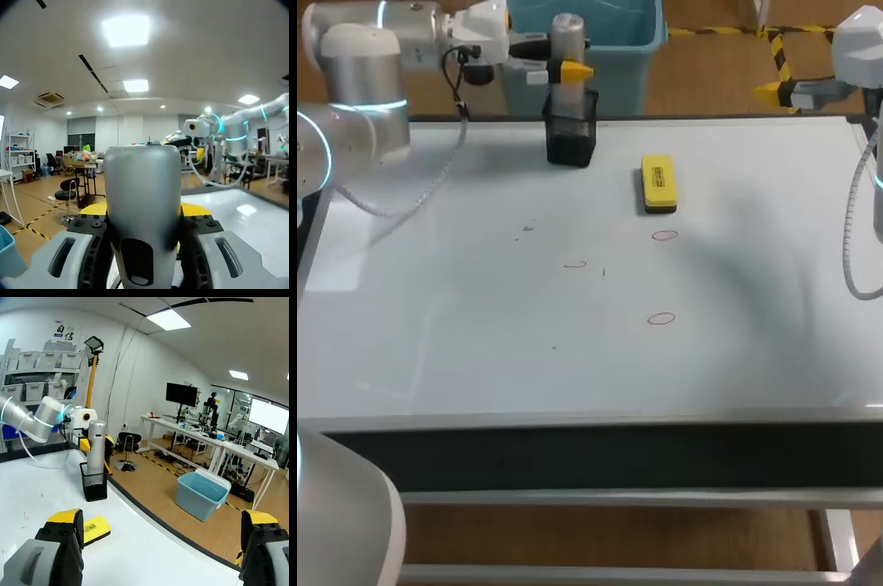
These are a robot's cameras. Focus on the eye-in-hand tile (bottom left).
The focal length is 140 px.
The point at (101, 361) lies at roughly 2.26 m from the camera.
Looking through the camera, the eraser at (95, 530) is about 0.26 m away.
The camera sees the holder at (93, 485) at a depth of 0.37 m.
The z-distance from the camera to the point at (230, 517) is 1.27 m.
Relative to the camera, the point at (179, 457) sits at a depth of 2.56 m.
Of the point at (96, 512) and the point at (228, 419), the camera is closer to the point at (96, 512).
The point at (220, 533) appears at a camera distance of 1.05 m.
